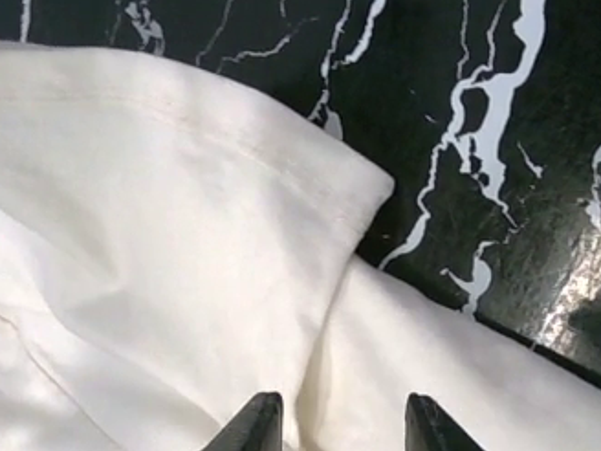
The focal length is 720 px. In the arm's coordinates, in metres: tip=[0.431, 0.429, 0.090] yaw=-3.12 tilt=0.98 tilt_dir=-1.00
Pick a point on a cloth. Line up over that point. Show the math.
Cloth: pixel (162, 230)
Going straight down, the gripper lands at: (494, 366)
Gap right in the image: about -0.112 m
Gap up in the image: about 0.040 m
Image right, in the arm's axes = (cos(yaw), sin(yaw)) = (cos(-3.12), sin(-3.12)) = (-1.000, -0.022)
Image up, in the arm's axes = (-sin(yaw), cos(yaw)) = (0.022, -1.000)
Move = gap right * image right + gap up * image up = -0.112 * (-1.000, -0.022) + 0.040 * (0.022, -1.000) = (0.113, -0.038) m
Target = tip + move = (0.431, 0.429) + (0.113, -0.038) = (0.544, 0.391) m
Distance to move = sqrt(0.113^2 + (-0.038)^2) = 0.119 m
Lined up already (within 0.02 m)? 0.119 >= 0.02, so no
